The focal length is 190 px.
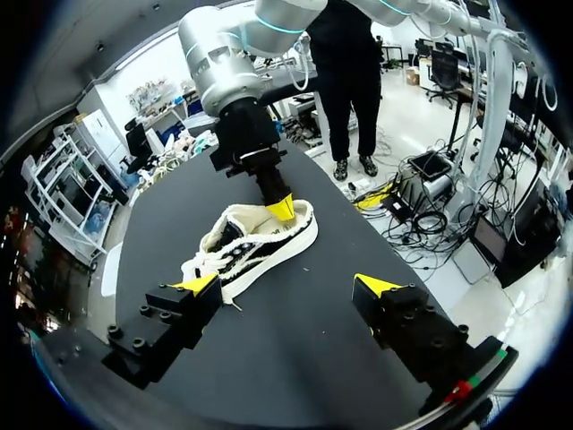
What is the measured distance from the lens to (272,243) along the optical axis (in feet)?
0.877

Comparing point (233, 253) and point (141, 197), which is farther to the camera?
point (141, 197)

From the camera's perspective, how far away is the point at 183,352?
0.761 ft

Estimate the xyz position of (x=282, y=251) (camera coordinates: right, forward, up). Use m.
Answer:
(-0.009, 0.293, -0.064)

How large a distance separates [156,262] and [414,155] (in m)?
1.977

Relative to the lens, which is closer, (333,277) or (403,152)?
(333,277)

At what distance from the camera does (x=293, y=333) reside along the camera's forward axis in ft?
0.758

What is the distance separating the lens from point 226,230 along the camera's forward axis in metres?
0.258

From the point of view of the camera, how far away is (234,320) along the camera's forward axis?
10.31 inches

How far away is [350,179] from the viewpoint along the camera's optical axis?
143.3 centimetres

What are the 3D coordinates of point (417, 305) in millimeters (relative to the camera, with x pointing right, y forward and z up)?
(60, 64, -44)

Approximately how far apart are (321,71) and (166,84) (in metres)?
4.255

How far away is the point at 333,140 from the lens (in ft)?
4.336

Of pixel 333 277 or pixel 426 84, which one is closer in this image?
pixel 333 277

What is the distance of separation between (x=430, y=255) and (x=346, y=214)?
84.4 cm

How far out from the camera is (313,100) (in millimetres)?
1905

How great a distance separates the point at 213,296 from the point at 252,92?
0.257 m

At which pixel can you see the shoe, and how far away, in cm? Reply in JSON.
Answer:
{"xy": [256, 246], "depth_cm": 25.2}
